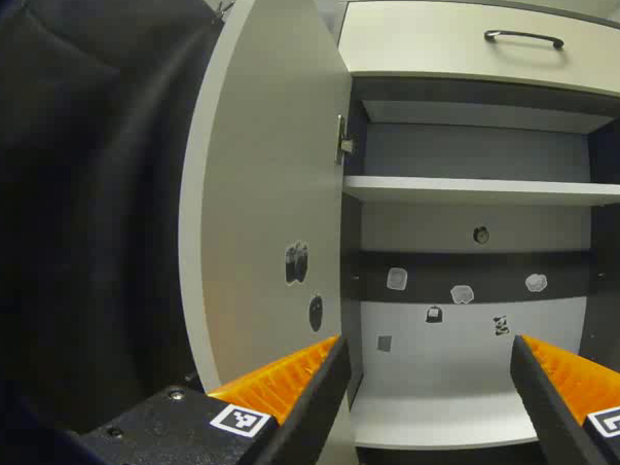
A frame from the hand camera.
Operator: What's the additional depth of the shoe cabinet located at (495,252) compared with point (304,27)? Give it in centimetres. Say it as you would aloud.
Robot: Thirty-four centimetres.
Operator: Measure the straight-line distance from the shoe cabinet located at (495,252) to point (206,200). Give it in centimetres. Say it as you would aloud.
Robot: Sixty centimetres.
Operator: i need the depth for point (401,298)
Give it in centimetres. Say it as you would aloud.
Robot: Sixty-six centimetres.
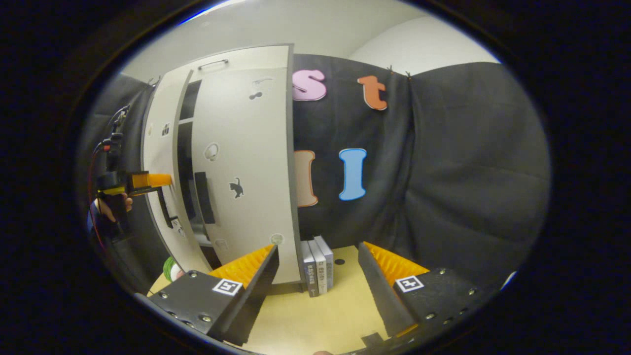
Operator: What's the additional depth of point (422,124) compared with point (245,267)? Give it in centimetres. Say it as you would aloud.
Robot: Sixty-three centimetres.
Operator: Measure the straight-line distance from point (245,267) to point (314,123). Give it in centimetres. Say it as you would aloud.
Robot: Seventy-six centimetres.
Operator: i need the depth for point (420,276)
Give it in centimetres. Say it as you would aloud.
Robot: Six centimetres.
